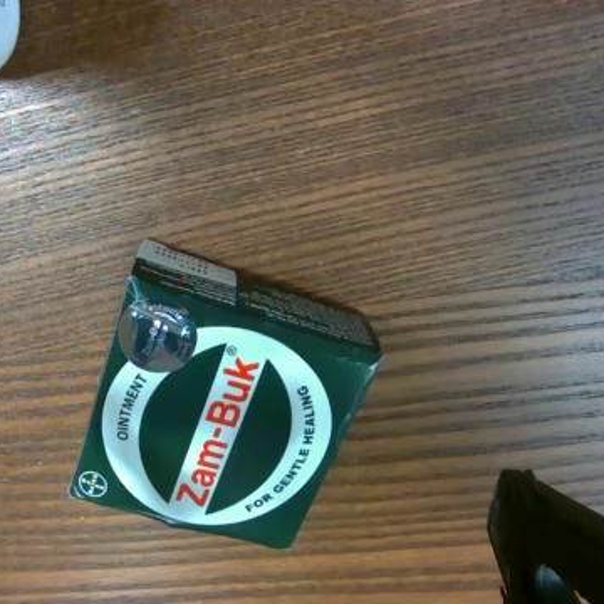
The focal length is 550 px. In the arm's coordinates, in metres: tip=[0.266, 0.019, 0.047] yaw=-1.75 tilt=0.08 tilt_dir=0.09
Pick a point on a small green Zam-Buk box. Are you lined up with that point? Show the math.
Small green Zam-Buk box: at (240, 368)
Where the gripper would land: (231, 398)
Offset right in the picture ~ 0.002 m
Offset up in the picture ~ 0.007 m
Picture right, in the arm's axes = (cos(yaw), sin(yaw)) = (cos(-1.75), sin(-1.75)) = (-0.178, -0.984)
Picture up, in the arm's axes = (-sin(yaw), cos(yaw)) = (0.984, -0.178)
Move = offset right * picture right + offset up * picture up = 0.002 * (-0.178, -0.984) + 0.007 * (0.984, -0.178) = (0.007, -0.003) m
Goal = tip + move = (0.266, 0.019) + (0.007, -0.003) = (0.273, 0.016) m
Length of the move = sqrt(0.007**2 + (-0.003)**2) = 0.008 m
Lined up (within 0.02 m)? 0.008 < 0.02, so yes
